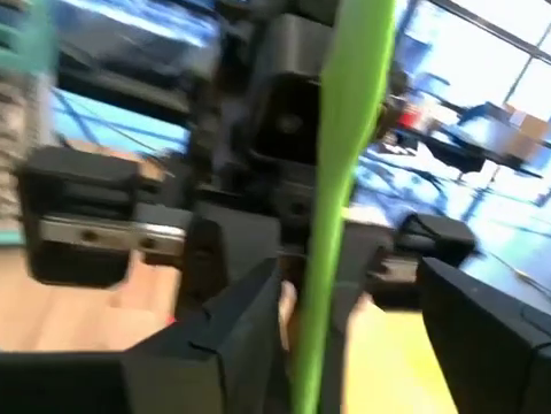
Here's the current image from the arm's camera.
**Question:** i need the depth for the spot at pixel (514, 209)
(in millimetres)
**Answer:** 4213mm

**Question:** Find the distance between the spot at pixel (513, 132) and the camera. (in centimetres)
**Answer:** 247.3cm

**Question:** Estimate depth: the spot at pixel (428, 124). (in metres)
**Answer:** 2.299m

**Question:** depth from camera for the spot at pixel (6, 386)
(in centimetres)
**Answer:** 3.8cm

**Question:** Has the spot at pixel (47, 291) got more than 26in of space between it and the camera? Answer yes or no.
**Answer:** no

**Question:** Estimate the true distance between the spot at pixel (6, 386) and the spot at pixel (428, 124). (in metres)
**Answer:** 2.538m

